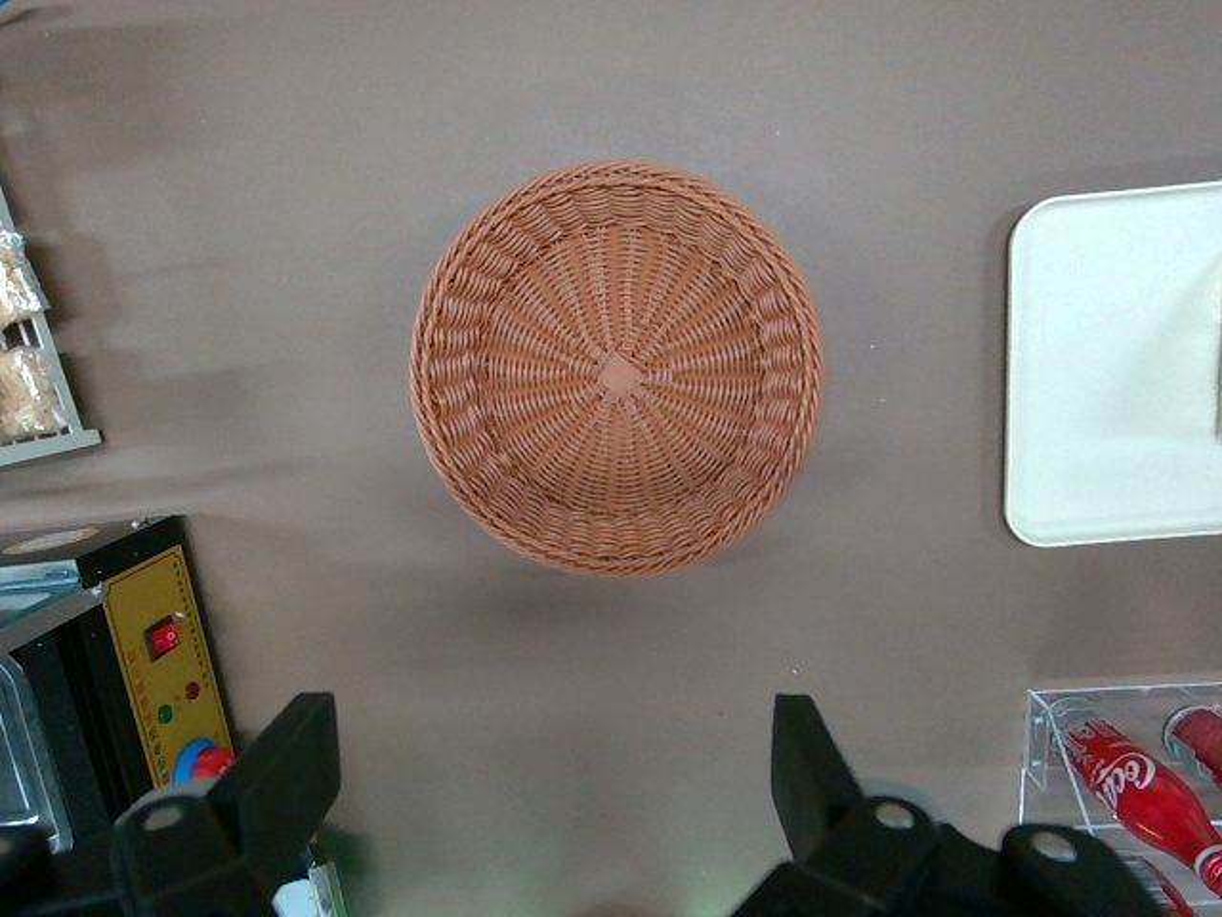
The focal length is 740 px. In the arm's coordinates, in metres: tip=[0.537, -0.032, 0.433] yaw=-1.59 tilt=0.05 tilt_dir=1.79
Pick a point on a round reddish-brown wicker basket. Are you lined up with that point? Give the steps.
Round reddish-brown wicker basket: at (617, 344)
Going straight down, the gripper lands at: (624, 438)
Offset right in the picture ~ -0.005 m
Offset up in the picture ~ 0.072 m
Picture right, in the arm's axes = (cos(yaw), sin(yaw)) = (cos(-1.59), sin(-1.59)) = (-0.019, -1.000)
Picture up, in the arm's axes = (-sin(yaw), cos(yaw)) = (1.000, -0.019)
Move = offset right * picture right + offset up * picture up = -0.005 * (-0.019, -1.000) + 0.072 * (1.000, -0.019) = (0.072, 0.004) m
Target = tip + move = (0.537, -0.032) + (0.072, 0.004) = (0.609, -0.028) m
Length of the move = sqrt(0.072**2 + 0.004**2) = 0.072 m
Lined up (within 0.02 m)? 0.072 >= 0.02, so no
